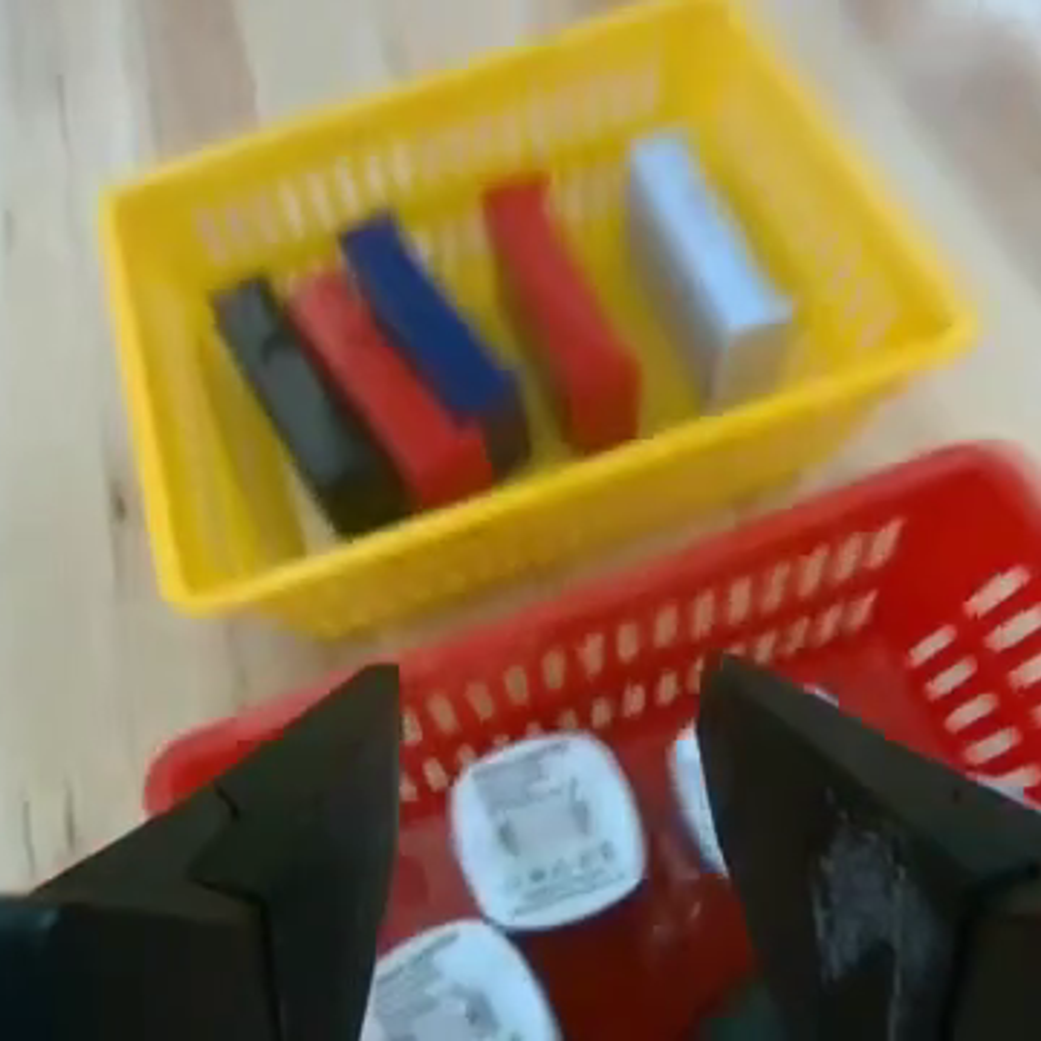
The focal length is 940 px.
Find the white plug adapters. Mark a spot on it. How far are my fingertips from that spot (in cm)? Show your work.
Where the fingertips would meet: pixel (561, 693), depth ~ 11.0 cm
White plug adapters: pixel (533, 828), depth ~ 15.7 cm
Ahead = object depth - fingertip depth = 15.7 - 11.0 = 4.7 cm
Right of the fingertips ~ 0.0 cm
Down from the fingertips ~ 3.1 cm
Total distance = sqrt(ahead**2 + right**2 + down**2) = sqrt(4.7**2 + 0.0**2 + 3.1**2) = 5.6 cm
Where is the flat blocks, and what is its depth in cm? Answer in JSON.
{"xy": [432, 319], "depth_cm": 21.0}
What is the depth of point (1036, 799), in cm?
16.5
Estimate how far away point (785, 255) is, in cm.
20.9
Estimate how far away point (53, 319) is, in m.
0.276
